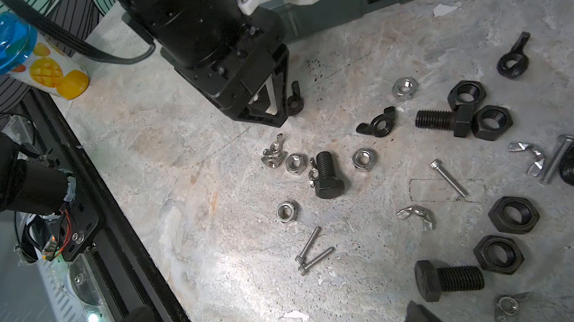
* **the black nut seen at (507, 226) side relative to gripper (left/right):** right
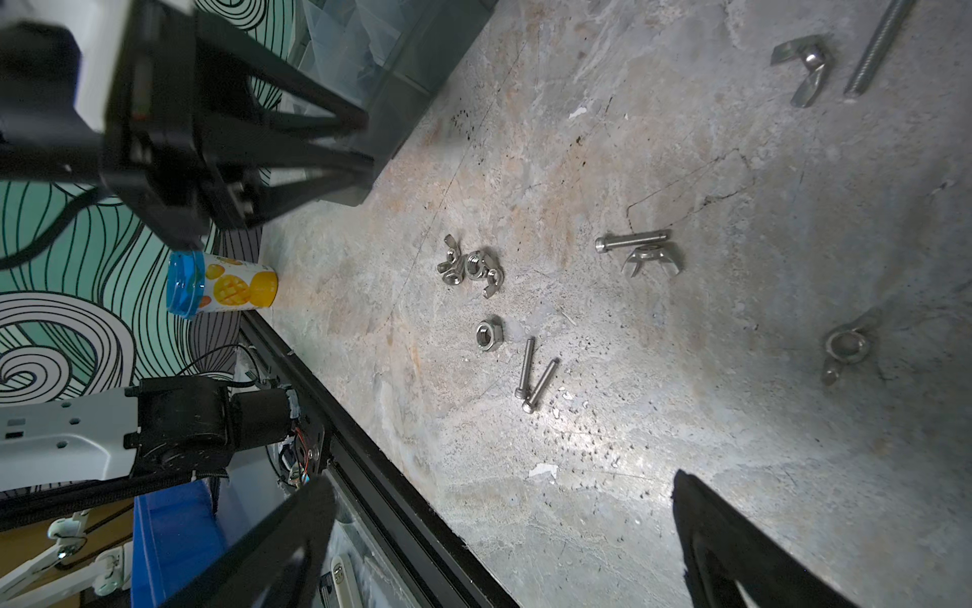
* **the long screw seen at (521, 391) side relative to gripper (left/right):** right
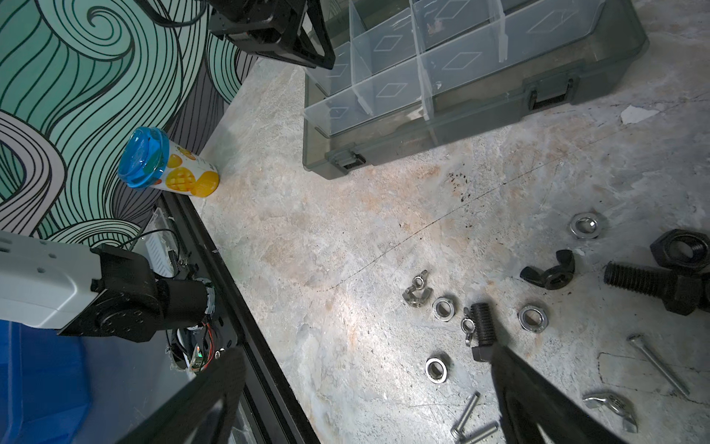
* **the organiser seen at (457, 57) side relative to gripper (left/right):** right
